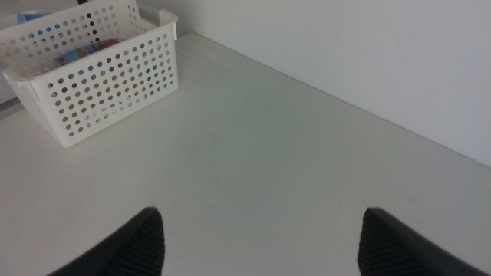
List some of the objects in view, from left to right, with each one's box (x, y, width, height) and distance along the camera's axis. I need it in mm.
- white plastic basket: [0, 0, 178, 147], 537 mm
- colorful plastic package: [54, 39, 68, 28], 669 mm

